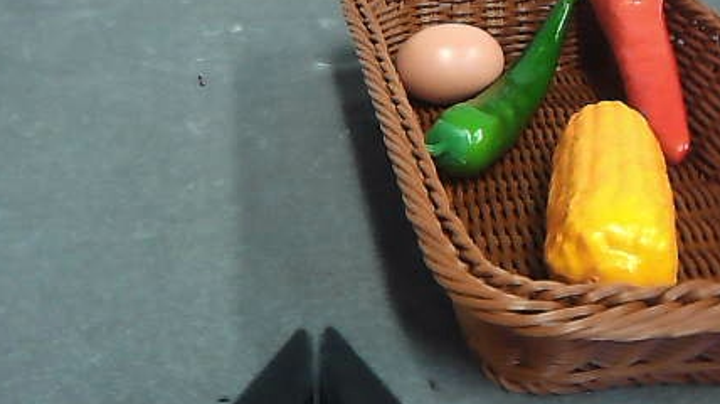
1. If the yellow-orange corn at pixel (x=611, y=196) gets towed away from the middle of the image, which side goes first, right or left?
Right.
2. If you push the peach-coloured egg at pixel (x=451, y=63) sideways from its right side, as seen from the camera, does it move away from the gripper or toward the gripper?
Toward the gripper.
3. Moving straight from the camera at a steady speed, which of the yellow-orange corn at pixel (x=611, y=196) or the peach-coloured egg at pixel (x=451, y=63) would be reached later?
The peach-coloured egg.
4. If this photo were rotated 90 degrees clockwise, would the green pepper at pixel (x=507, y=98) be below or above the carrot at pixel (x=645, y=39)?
Above.
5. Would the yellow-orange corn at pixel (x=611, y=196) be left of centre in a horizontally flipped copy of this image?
Yes.
